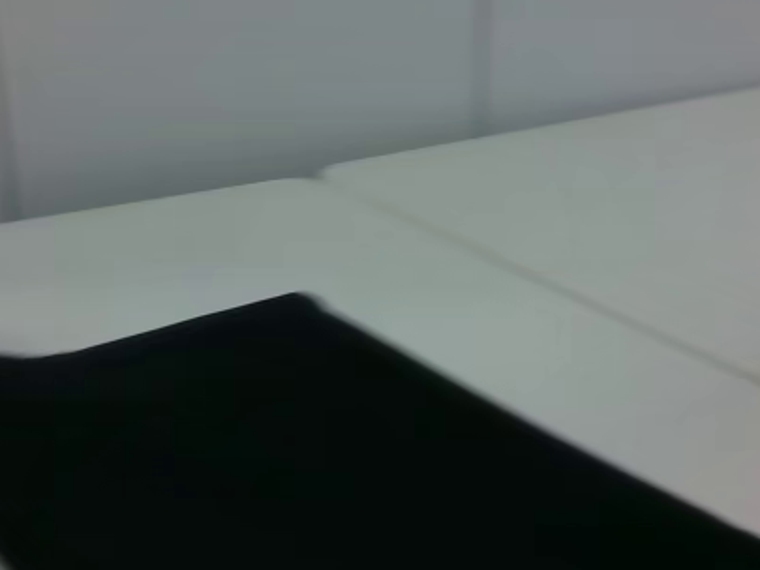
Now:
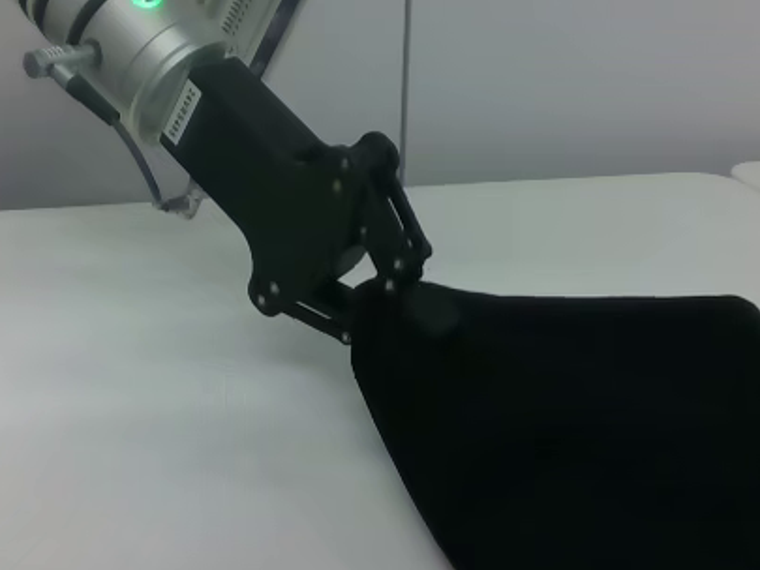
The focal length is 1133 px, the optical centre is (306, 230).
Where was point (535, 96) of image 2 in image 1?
[138, 119]
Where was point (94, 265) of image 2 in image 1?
out of view
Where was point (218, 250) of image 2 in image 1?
out of view
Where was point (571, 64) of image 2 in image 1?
[168, 86]
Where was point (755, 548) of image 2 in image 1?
[312, 521]
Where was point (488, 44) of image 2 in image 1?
[84, 72]
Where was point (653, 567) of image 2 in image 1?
[220, 557]
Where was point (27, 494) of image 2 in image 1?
out of view
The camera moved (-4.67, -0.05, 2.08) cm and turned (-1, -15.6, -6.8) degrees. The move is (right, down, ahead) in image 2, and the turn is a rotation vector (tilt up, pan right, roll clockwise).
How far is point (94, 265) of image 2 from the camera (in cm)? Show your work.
Same point in image 1: out of view, so can't triangulate
Estimated depth ~ 61.6 cm
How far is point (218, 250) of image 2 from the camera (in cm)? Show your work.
Same point in image 1: out of view, so can't triangulate
Estimated depth ~ 63.7 cm
